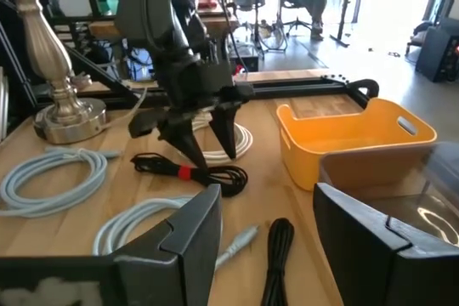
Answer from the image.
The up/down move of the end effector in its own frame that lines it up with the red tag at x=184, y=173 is 11.8 cm down.
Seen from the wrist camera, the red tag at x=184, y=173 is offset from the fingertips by 10.4 cm to the left.
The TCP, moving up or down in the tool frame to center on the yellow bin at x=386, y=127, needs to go 6.5 cm down.
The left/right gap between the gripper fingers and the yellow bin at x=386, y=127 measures 21.7 cm to the right.
